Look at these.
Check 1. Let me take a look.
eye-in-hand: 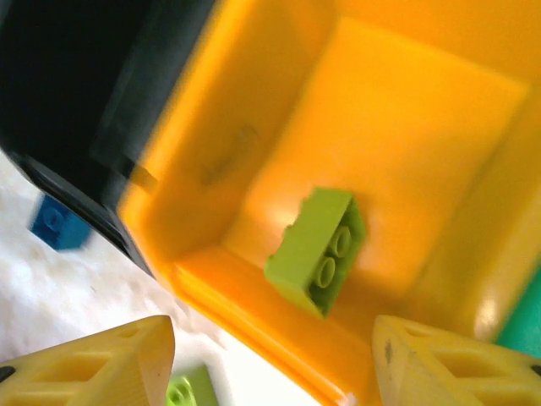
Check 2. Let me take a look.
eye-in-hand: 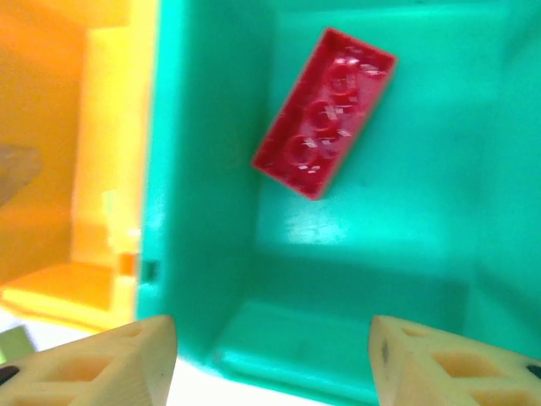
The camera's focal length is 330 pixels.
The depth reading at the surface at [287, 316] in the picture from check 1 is fourteen centimetres.
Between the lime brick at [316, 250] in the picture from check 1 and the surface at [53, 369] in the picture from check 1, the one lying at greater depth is the lime brick at [316, 250] in the picture from check 1.
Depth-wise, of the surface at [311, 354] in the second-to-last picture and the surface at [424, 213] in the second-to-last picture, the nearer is the surface at [311, 354] in the second-to-last picture.
